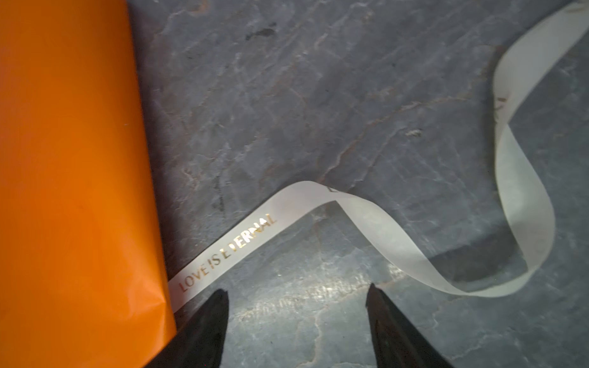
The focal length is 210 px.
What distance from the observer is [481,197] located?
15.1 cm

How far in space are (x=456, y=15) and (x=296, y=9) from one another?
118 mm

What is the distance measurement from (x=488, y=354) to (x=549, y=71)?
0.191 meters

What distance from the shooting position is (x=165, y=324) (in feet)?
0.569

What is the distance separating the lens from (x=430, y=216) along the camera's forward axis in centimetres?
15.8

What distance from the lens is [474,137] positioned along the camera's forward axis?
0.491 feet

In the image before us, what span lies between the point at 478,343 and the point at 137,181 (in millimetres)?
281

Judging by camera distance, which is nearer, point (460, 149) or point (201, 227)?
point (460, 149)

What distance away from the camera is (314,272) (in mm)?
178

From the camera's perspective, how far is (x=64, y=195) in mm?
165

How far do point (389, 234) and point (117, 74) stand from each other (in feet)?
0.789

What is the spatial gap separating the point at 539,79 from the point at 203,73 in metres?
0.252

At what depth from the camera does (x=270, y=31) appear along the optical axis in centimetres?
17.4

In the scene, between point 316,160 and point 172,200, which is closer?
point 316,160

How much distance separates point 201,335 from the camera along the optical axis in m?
0.071

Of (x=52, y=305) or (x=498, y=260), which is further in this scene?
(x=52, y=305)

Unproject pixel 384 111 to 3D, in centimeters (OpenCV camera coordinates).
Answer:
(6.8, -5.2, 16.0)

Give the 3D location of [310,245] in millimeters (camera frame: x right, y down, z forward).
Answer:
(14, 47, 177)

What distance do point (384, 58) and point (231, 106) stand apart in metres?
0.128

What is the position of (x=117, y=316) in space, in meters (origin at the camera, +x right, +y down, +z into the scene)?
(-0.140, 0.098, 0.173)

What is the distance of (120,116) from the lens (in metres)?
0.164
